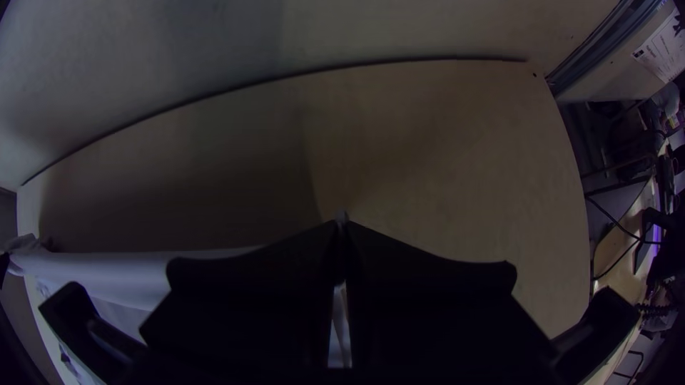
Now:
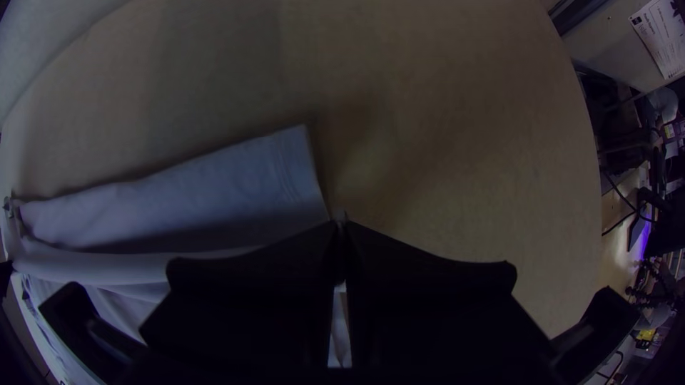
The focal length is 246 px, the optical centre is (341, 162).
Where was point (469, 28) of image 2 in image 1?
[472, 164]
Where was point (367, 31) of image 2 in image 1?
[375, 197]
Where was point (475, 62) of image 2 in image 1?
[473, 205]
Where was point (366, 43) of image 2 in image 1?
[374, 213]
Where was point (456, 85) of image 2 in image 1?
[452, 237]
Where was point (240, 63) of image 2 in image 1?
[265, 237]
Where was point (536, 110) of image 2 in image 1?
[528, 229]
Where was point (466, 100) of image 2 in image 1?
[460, 248]
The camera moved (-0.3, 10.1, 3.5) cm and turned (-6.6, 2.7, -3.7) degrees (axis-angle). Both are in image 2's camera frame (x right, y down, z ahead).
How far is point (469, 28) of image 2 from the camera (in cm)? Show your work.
Same point in image 1: (472, 164)
Lens distortion: too large to triangulate
Depth ≈ 16.6 cm
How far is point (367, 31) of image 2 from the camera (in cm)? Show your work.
Same point in image 1: (375, 197)
Lens distortion: too large to triangulate
Depth ≈ 15.7 cm
